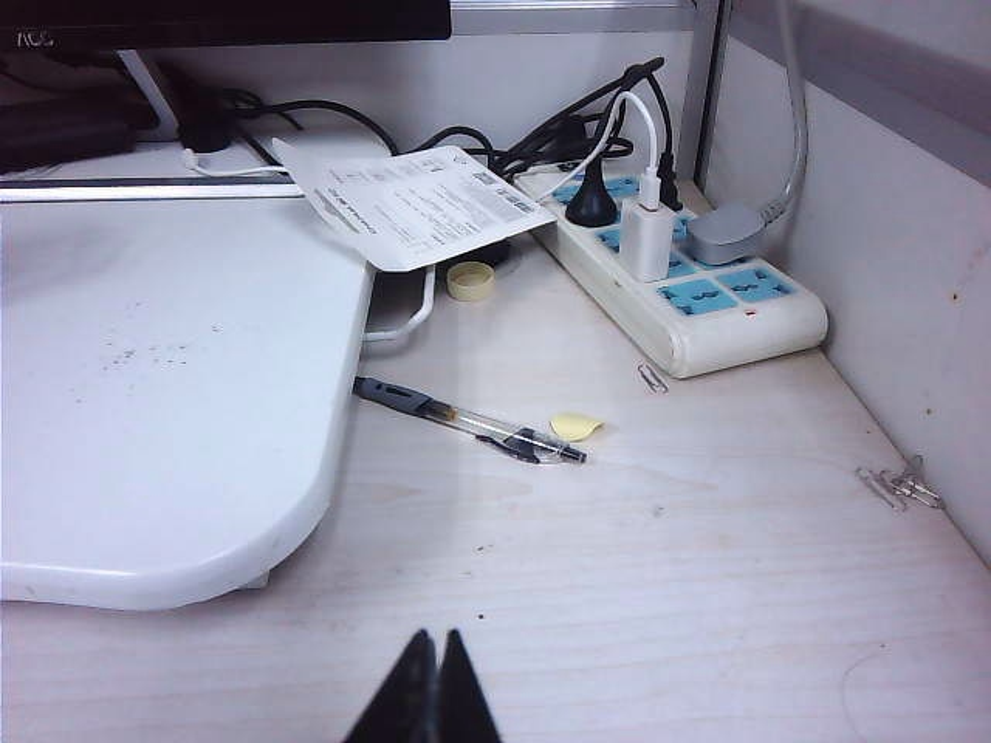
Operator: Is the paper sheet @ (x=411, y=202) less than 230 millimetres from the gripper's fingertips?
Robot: no
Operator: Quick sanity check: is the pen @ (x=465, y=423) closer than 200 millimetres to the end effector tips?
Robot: no
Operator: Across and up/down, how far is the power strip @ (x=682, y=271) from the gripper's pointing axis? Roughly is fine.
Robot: 111 millimetres to the right, 94 millimetres down
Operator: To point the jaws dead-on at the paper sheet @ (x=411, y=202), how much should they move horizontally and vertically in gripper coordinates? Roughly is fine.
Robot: 57 millimetres to the left, 59 millimetres down
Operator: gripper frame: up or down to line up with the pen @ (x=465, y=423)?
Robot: down
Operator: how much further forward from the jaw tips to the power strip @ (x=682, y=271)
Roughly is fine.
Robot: approximately 341 millimetres
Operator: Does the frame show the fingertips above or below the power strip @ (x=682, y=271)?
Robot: below
